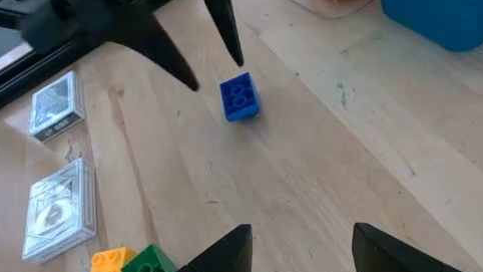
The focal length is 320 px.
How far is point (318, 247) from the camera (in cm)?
22.8
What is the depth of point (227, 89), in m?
0.317
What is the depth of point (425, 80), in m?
0.270
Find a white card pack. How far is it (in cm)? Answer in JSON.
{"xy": [62, 215], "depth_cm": 30.3}
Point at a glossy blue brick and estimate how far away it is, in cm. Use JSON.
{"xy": [240, 97], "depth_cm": 30.3}
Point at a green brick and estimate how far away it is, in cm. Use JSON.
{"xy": [149, 268], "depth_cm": 24.1}
